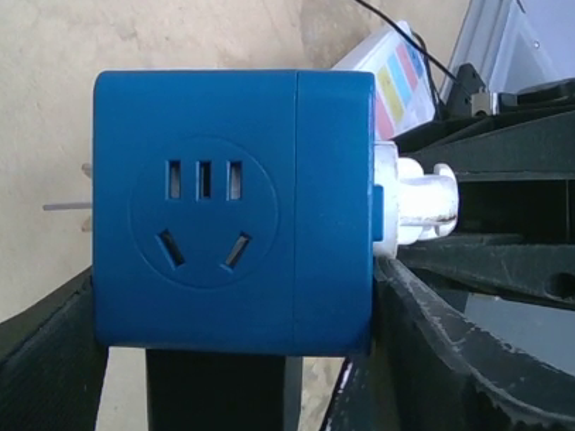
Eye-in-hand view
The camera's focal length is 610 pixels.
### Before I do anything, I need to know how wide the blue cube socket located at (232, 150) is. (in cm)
6 centimetres

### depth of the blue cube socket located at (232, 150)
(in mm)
120 millimetres

